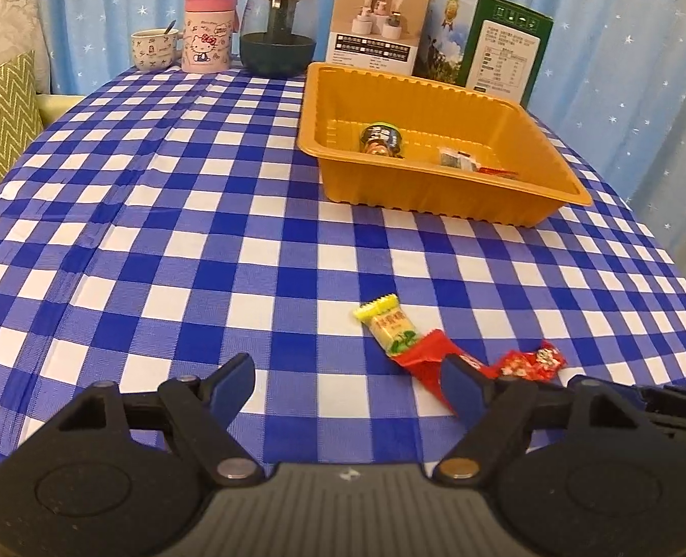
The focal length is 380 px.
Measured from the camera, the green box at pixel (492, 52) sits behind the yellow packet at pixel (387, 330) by 7.4 inches.
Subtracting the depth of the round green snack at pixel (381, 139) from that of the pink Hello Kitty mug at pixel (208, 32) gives 4.1 inches.
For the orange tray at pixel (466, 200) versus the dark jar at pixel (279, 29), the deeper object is the dark jar.
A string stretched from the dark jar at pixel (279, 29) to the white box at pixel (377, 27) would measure 6.2 inches.
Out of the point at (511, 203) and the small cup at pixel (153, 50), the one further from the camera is the small cup at pixel (153, 50).
